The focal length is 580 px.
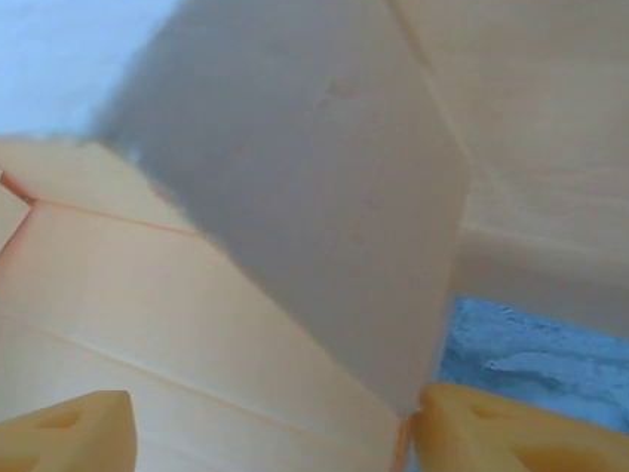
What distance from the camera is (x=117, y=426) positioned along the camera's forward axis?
0.087 metres

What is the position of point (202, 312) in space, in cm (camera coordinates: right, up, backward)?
(-3.1, -2.1, -15.9)

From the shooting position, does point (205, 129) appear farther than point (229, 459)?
No

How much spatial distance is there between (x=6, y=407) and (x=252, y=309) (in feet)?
0.276

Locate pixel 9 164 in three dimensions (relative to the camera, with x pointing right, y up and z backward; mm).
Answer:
(-91, 21, -165)

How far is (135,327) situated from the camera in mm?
164

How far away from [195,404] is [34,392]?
5.5 centimetres

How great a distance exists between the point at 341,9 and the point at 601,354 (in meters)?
0.160

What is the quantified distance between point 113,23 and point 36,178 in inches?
5.60

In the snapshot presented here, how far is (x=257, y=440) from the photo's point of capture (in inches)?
5.71

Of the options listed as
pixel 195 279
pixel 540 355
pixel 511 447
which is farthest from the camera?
pixel 540 355

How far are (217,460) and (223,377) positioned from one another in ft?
0.066

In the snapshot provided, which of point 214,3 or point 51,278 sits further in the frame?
point 51,278

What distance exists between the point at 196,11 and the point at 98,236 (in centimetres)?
14.6

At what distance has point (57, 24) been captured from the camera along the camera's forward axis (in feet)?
0.157

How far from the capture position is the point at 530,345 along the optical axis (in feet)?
0.627

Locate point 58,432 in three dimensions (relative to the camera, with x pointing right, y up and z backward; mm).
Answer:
(-34, -26, -76)

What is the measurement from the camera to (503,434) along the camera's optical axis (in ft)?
0.253

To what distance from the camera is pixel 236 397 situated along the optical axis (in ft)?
0.490

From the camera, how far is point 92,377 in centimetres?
16.4

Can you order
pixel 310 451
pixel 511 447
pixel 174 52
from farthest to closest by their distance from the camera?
pixel 310 451, pixel 511 447, pixel 174 52

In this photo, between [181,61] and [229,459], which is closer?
[181,61]

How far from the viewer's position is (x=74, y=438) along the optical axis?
0.074m
